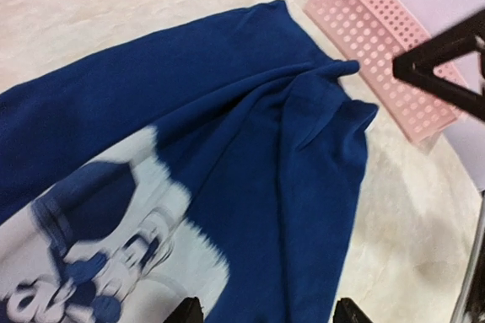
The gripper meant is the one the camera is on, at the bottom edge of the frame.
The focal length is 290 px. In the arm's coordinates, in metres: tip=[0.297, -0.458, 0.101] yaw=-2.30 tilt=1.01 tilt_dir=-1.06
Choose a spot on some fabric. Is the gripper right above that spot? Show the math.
Fabric: pixel (187, 161)
Going straight down, the gripper lands at: (199, 309)
Error right in the image ~ -0.018 m
Error up in the image ~ 0.103 m
Image right, in the arm's axes = (cos(yaw), sin(yaw)) = (cos(-2.30), sin(-2.30)) = (-0.666, -0.746)
Image up, in the arm's axes = (-sin(yaw), cos(yaw)) = (0.746, -0.666)
Move = error right * image right + error up * image up = -0.018 * (-0.666, -0.746) + 0.103 * (0.746, -0.666) = (0.089, -0.055) m
Target = tip + move = (0.297, -0.458) + (0.089, -0.055) = (0.386, -0.513) m
Length of the move = sqrt(0.089**2 + (-0.055)**2) = 0.105 m
Lined up (within 0.02 m)? 0.105 >= 0.02, so no
